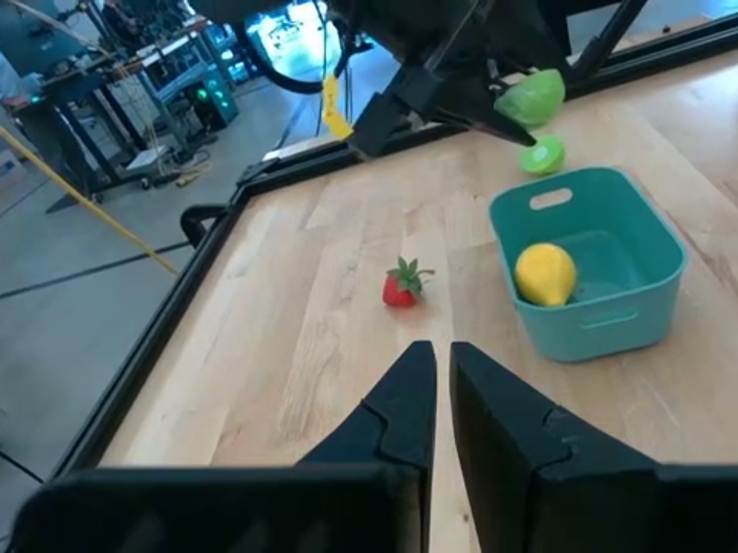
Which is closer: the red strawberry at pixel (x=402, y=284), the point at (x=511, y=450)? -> point at (x=511, y=450)
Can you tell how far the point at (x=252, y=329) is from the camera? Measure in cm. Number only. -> 48.5
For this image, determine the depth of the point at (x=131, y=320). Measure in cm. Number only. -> 237.7
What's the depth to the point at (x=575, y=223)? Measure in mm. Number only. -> 403
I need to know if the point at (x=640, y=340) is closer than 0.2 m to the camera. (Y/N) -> N
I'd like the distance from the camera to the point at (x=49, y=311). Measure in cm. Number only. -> 280.9
